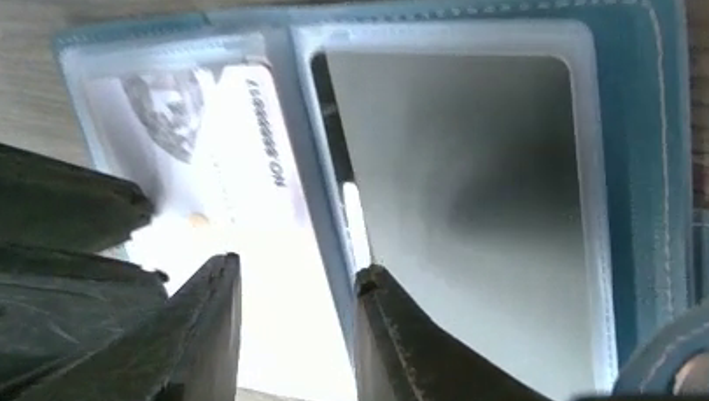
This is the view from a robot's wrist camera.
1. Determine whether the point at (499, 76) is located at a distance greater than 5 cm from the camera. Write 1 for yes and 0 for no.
1
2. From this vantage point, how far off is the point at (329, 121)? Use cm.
Estimated at 15 cm.
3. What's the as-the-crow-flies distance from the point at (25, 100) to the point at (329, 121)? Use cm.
About 12 cm.
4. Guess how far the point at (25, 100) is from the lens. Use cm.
Roughly 23 cm.
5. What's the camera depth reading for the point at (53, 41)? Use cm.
21 cm, roughly.
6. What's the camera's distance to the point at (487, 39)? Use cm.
Looks like 13 cm.
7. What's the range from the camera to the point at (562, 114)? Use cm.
13 cm.
